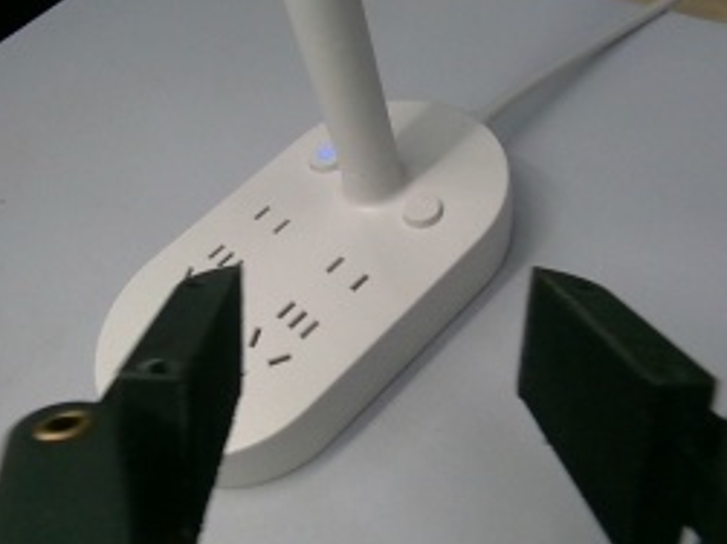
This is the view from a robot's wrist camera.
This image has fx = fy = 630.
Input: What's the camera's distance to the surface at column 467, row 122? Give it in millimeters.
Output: about 256 millimeters
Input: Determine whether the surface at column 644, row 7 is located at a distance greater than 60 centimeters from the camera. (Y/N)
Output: N
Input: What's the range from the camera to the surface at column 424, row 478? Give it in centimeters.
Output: about 20.7 centimeters
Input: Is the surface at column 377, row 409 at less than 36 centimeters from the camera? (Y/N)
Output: Y
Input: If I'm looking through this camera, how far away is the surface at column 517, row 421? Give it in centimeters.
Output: about 21.2 centimeters
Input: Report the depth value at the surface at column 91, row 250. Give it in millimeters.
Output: about 305 millimeters
